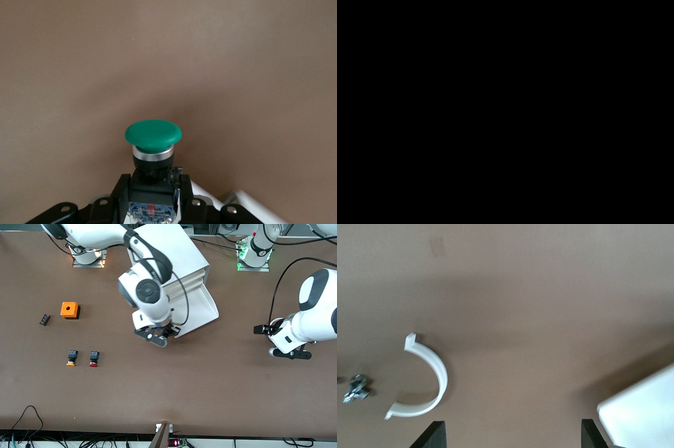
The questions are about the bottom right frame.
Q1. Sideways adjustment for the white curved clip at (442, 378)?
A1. Lining my fingers up with the white curved clip at (442, 378) takes a sideways move of 16.3 cm left.

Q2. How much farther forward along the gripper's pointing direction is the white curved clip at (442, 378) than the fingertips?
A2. Along where the gripper points, the separation between its tips and the white curved clip at (442, 378) is 29.1 cm.

